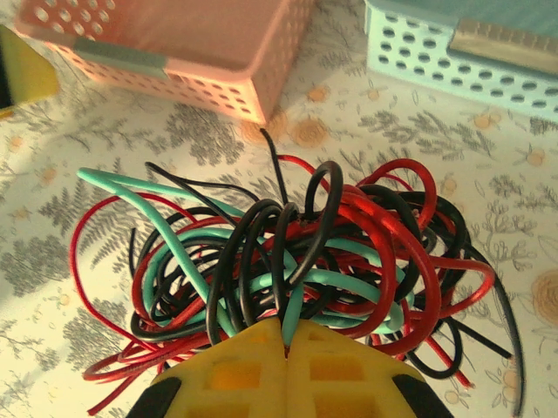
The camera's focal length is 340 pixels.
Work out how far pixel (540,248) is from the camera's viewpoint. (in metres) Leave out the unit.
0.24
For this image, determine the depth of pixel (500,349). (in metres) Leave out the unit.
0.23
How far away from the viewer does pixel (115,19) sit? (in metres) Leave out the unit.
0.34
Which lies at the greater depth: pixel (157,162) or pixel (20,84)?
pixel (157,162)
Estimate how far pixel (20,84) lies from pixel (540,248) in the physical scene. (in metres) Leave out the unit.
0.33
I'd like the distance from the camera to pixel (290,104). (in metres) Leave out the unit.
0.30
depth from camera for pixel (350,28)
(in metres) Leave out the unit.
0.31
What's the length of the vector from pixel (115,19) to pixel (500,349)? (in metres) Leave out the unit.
0.44
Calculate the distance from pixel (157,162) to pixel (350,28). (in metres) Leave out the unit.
0.22
